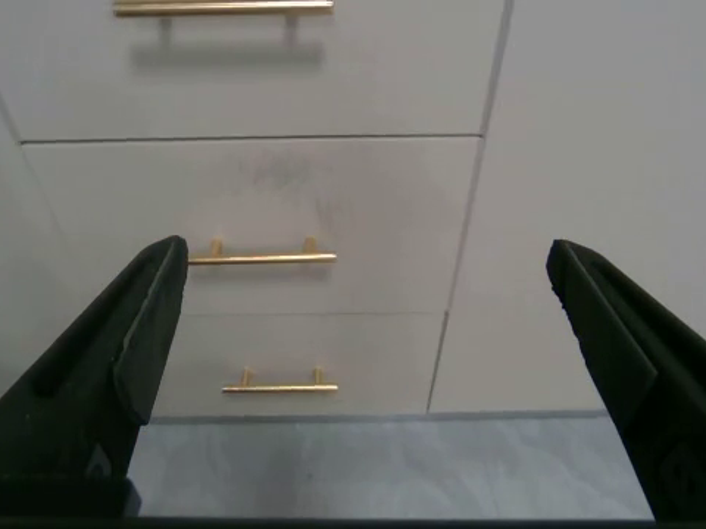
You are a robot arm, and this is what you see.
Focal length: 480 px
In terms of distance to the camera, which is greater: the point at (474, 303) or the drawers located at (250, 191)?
point at (474, 303)

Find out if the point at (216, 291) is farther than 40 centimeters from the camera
Yes.

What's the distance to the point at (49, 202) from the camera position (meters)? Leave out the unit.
0.427

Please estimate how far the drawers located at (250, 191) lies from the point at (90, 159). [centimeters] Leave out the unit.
13.6

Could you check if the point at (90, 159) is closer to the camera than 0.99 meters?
Yes.

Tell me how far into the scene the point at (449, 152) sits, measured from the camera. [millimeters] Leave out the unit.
399

